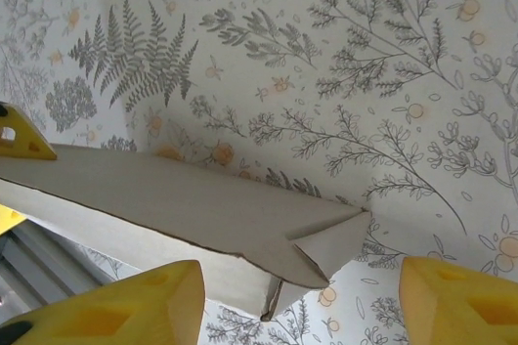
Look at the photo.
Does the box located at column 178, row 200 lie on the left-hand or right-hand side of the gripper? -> left
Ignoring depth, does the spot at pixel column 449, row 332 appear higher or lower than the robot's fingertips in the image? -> lower
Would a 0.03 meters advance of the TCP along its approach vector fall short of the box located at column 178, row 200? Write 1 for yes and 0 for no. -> 1
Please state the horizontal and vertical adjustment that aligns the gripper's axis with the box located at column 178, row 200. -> 0.053 meters left, 0.027 meters down
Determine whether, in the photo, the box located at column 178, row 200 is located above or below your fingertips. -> above
